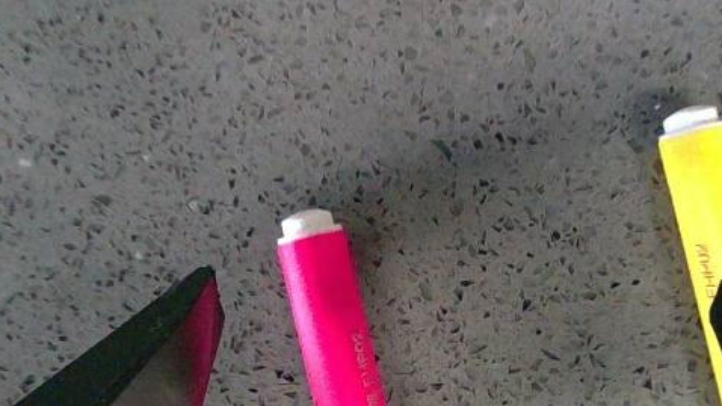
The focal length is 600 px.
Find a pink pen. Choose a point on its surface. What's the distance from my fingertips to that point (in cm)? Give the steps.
Where the fingertips would meet: at (450, 284), depth ≈ 10.0 cm
Pink pen: at (314, 248), depth ≈ 12.9 cm
Forward = object depth - fingertip depth = 12.9 - 10.0 = 2.9 cm
Right of the fingertips ≈ -2.7 cm
Down from the fingertips ≈ -0.1 cm
Straight-line distance = √(forward² + right² + down²) = √(2.9² + (-2.7)² + (-0.1)²) = 4.0 cm
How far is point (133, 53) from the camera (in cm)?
15.2
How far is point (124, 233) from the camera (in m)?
0.146
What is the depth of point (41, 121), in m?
0.152
